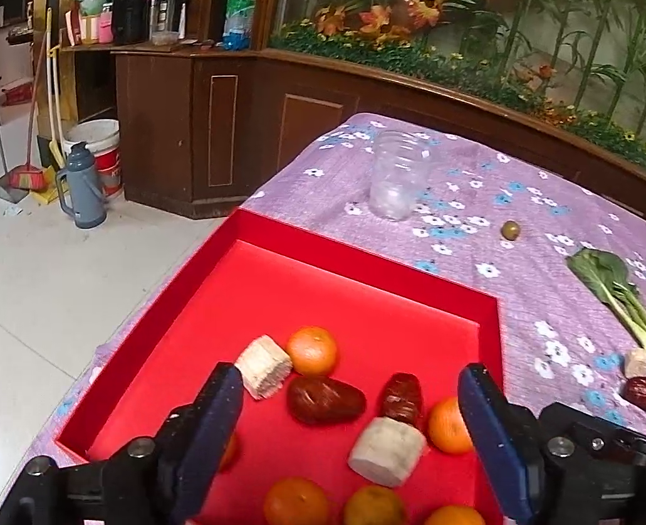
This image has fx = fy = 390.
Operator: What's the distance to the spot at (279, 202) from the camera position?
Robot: The camera depth at the spot at (279, 202) is 403mm.
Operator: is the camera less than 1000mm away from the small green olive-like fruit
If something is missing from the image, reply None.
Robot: yes
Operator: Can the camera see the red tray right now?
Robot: yes
